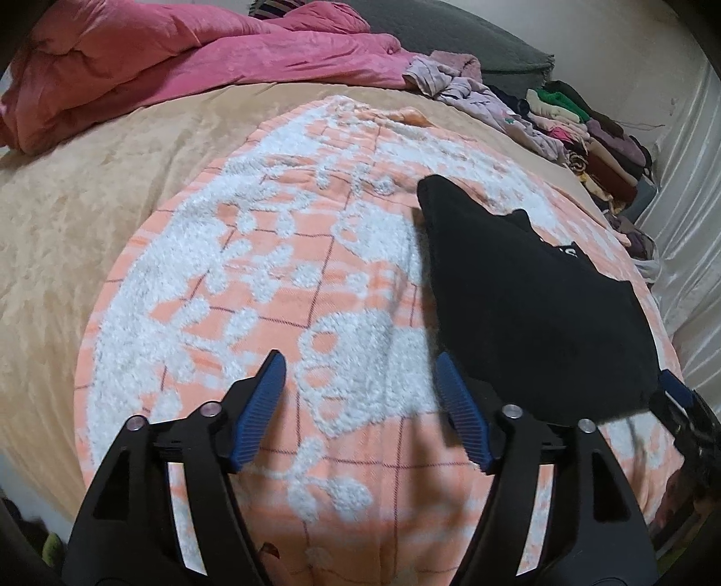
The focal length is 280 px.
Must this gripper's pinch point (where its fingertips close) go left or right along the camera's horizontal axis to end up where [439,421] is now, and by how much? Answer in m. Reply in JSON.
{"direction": "right", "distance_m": 0.048}

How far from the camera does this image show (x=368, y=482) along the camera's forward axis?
0.108 meters

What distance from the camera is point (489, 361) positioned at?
0.521ft

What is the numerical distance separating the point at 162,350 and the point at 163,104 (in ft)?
1.792

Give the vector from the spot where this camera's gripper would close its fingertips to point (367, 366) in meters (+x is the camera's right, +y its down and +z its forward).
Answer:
(0.004, 0.008, 0.013)

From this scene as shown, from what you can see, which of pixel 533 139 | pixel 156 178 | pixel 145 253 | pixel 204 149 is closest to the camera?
pixel 145 253

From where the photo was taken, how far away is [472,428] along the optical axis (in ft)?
0.245

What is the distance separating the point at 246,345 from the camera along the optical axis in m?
0.147

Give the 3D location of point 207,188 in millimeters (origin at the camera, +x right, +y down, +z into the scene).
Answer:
(-137, -89, 212)

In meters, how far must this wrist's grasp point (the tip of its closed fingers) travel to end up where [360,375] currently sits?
0.016

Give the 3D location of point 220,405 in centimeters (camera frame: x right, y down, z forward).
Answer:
(-4.3, 3.6, 7.2)

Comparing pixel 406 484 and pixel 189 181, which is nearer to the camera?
pixel 406 484

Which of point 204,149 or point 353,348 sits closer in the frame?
point 353,348

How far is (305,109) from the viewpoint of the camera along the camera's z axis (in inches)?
15.45

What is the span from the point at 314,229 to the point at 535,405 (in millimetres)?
209

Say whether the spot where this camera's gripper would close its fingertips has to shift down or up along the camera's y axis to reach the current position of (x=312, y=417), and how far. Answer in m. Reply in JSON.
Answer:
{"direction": "down", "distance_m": 0.032}

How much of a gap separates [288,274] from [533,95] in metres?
2.141

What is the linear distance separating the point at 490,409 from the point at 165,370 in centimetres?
15.7

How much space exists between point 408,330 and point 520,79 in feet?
7.048

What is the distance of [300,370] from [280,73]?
0.706 m

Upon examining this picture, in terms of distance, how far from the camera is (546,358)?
17.2cm

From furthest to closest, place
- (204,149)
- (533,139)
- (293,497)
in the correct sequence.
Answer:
(533,139)
(204,149)
(293,497)

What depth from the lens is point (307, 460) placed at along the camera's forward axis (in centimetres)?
11.6

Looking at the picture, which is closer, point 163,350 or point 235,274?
point 163,350

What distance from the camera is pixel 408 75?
2.300ft

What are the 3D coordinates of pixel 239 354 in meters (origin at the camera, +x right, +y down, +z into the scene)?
(-0.068, 0.038, 0.142)

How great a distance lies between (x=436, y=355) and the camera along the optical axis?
0.585 feet
